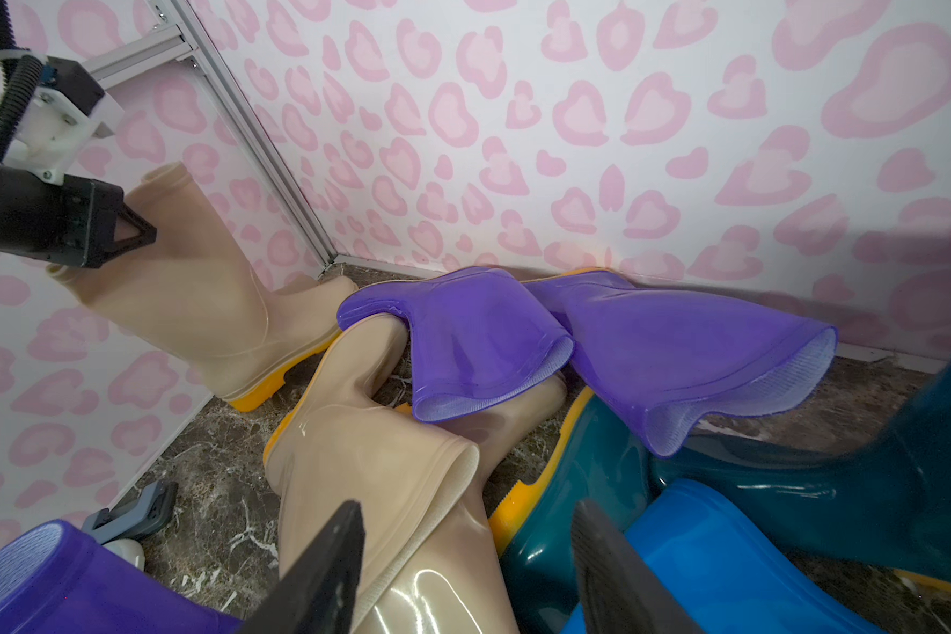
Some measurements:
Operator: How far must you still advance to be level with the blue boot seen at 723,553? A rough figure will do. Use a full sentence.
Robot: Along the gripper's pointing direction, the blue boot seen at 723,553 lies ahead of the fingertips by 0.09 metres.
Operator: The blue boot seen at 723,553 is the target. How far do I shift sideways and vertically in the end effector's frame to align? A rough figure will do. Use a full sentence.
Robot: To center the blue boot seen at 723,553 on the tool axis, the gripper moves 0.17 metres to the right and 0.16 metres down.
